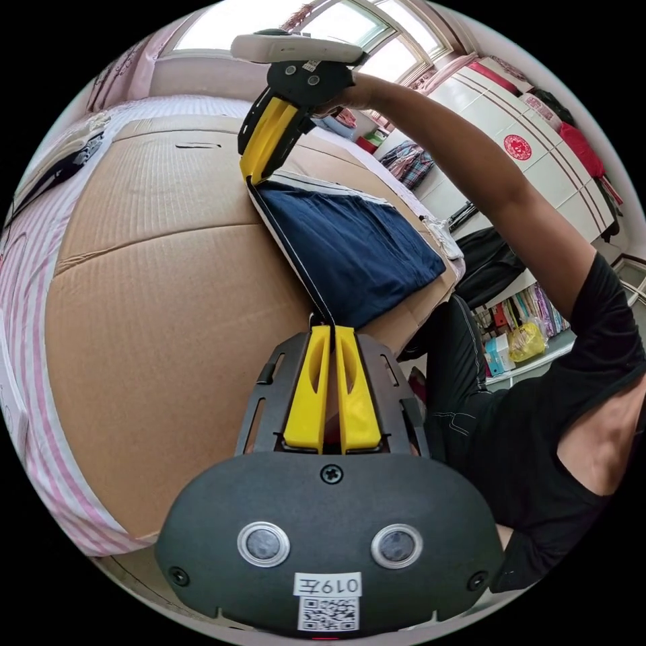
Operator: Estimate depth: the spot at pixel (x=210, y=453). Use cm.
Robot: 13.4 cm
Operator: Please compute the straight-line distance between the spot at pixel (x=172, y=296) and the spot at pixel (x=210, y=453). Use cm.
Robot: 16.8 cm
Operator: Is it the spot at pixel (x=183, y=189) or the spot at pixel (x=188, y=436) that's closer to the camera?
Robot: the spot at pixel (x=188, y=436)
